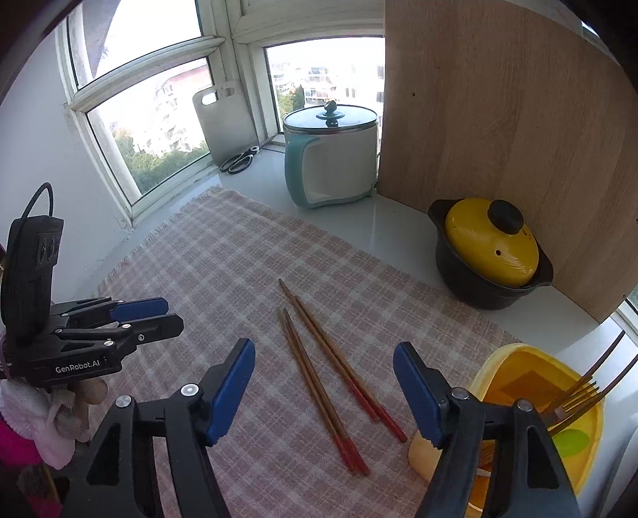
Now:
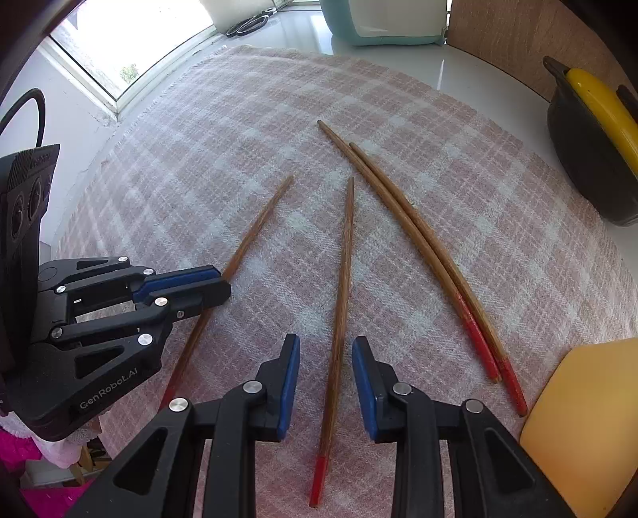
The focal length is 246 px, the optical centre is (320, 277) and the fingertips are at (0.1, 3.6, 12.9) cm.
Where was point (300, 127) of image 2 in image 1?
[269, 282]
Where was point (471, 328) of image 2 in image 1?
[357, 393]
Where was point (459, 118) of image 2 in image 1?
[365, 269]
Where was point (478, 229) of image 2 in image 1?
[364, 341]
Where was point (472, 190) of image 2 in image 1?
[363, 319]
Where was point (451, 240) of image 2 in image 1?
[347, 349]
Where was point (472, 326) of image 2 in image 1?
[356, 391]
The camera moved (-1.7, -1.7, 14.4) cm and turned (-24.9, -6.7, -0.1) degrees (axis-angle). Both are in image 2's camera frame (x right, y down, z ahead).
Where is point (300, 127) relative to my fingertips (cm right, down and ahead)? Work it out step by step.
In image 1: (269, 282)
Lens distortion: too large to triangulate
Depth by eye ≈ 17.4 cm
Right of the camera ≈ -1.6 cm
Down from the camera ≈ -12.2 cm
From the fingertips = (right, down, depth) − fingertips = (-1.6, -12.2, 17.4) − (0.1, 3.6, 12.9) = (-1.7, -15.8, 4.5) cm
If I closed now, would that point be between the fingertips? no
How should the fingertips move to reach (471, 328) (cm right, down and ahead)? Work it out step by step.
In image 1: (357, 393)
Lens distortion: too large to triangulate
Depth by eye ≈ 11.5 cm
Right of the camera ≈ 8.3 cm
Down from the camera ≈ 2.9 cm
From the fingertips = (right, down, depth) − fingertips = (8.3, 2.9, 11.5) − (0.1, 3.6, 12.9) = (8.2, -0.7, -1.4) cm
If I closed now, would that point be between the fingertips? no
